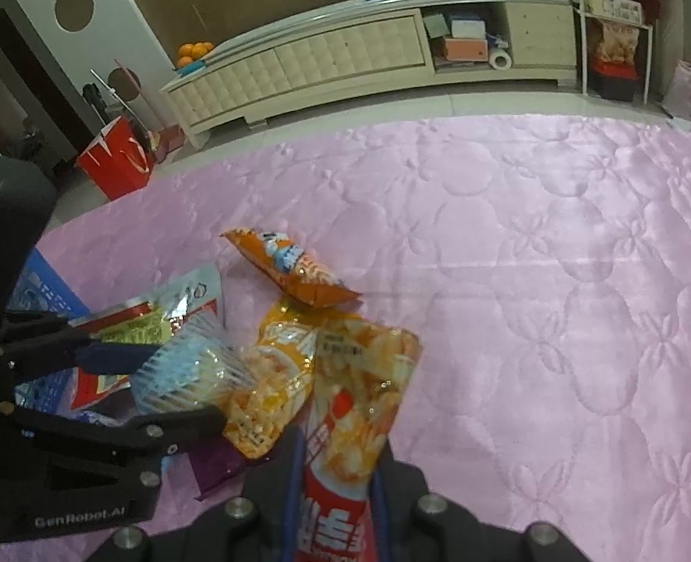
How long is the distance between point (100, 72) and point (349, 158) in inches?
84.40

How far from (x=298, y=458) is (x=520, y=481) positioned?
0.097 m

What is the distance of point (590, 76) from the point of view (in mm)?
1034

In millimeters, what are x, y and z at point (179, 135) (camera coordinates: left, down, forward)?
(914, -856, 1835)

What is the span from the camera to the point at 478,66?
1192mm

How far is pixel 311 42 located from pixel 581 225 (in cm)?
135.9

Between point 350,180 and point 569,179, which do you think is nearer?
point 569,179

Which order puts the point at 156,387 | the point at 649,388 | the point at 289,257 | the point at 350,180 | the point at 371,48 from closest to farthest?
the point at 649,388, the point at 156,387, the point at 289,257, the point at 350,180, the point at 371,48

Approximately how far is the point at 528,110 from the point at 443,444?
4.260 ft

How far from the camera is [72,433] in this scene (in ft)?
0.320

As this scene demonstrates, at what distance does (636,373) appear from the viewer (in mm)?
133

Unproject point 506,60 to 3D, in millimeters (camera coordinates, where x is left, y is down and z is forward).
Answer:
(-602, -859, 1126)

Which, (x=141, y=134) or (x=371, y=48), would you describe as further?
(x=141, y=134)

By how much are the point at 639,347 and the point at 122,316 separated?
1.084 feet

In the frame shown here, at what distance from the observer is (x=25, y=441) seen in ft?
0.257

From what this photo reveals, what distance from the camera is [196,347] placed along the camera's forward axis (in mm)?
179

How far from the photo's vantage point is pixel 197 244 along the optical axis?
29.5 cm

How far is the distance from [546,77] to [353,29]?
74.6 centimetres

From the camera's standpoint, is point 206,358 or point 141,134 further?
point 141,134

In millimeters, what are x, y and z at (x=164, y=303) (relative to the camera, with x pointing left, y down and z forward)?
(132, 13, 249)

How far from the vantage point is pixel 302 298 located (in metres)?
0.209

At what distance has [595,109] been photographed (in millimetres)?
1015

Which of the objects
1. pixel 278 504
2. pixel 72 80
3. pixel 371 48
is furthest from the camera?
pixel 72 80
